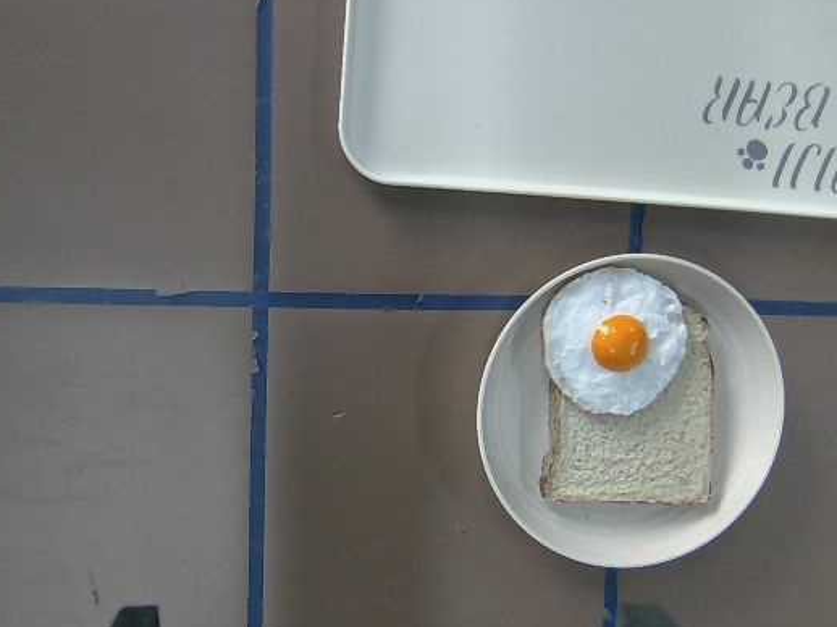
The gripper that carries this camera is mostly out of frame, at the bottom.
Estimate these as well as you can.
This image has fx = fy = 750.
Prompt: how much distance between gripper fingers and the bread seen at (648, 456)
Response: 37.2cm

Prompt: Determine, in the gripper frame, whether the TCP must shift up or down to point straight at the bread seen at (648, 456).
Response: down

